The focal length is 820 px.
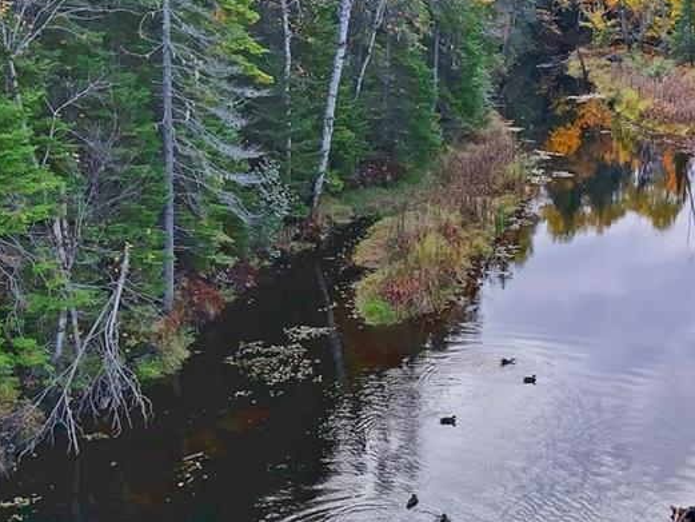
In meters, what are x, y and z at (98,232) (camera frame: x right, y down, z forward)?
(-5.26, -0.62, 18.54)

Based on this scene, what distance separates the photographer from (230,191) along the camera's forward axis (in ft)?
77.8

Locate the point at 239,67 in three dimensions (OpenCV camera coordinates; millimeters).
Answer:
(-2822, -5166, 22365)

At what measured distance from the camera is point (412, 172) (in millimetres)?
33159

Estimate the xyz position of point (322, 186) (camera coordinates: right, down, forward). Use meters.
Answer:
(-0.82, -2.59, 28.73)

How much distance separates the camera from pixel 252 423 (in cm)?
1734

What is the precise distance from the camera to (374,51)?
30.2 m

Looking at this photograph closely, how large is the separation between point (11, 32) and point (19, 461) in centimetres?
808

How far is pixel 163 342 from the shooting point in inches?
800

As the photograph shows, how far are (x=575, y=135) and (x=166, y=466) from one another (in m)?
34.8

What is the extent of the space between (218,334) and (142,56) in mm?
7076

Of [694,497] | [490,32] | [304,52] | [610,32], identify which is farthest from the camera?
[610,32]

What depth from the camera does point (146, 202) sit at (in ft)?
67.4

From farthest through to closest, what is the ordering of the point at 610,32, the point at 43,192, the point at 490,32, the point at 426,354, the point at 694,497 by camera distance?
the point at 610,32 → the point at 490,32 → the point at 426,354 → the point at 43,192 → the point at 694,497

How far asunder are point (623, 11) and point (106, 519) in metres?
61.6

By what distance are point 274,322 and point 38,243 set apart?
715 cm

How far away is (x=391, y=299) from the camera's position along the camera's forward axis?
890 inches

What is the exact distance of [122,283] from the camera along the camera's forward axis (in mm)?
16730

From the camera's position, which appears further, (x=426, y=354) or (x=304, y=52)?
(x=304, y=52)

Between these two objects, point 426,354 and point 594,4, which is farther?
point 594,4

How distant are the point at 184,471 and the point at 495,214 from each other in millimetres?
16607

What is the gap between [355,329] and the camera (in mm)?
21751

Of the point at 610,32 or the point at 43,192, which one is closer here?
the point at 43,192
